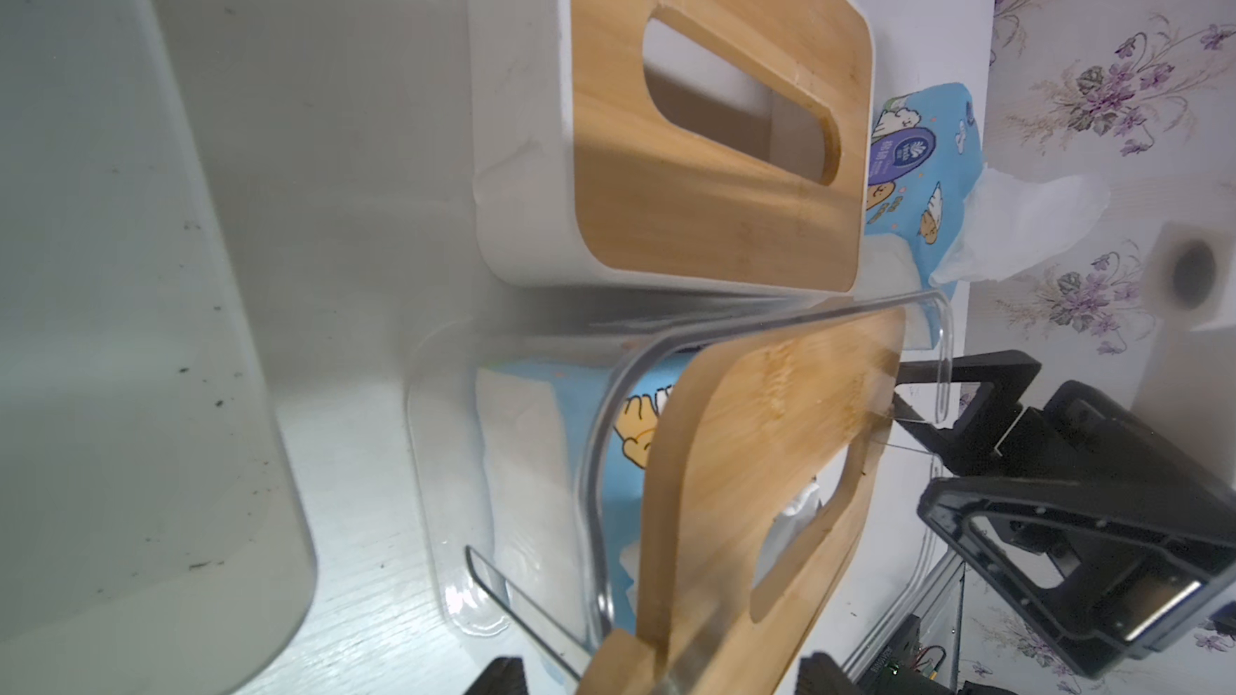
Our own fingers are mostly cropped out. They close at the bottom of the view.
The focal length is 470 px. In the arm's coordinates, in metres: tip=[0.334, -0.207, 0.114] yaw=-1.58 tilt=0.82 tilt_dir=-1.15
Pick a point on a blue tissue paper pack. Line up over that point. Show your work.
Blue tissue paper pack: at (923, 136)
Going straight down, the gripper lands at: (463, 525)
Gap right in the picture ≈ 0.285 m
Gap up in the picture ≈ 0.179 m
Picture right, in the arm's axes = (cos(yaw), sin(yaw)) = (cos(-1.58), sin(-1.58)) = (-0.009, -1.000)
Picture up, in the arm's axes = (-sin(yaw), cos(yaw)) = (1.000, -0.009)
Move = gap right · picture right + gap up · picture up = 0.285 · (-0.009, -1.000) + 0.179 · (1.000, -0.009) = (0.176, -0.287) m
Goal = tip + move = (0.334, -0.207) + (0.176, -0.287) = (0.510, -0.494) m
Length of the move = √(0.176² + (-0.287)²) = 0.337 m
Lined up already (within 0.02 m)? 0.337 ≥ 0.02, so no
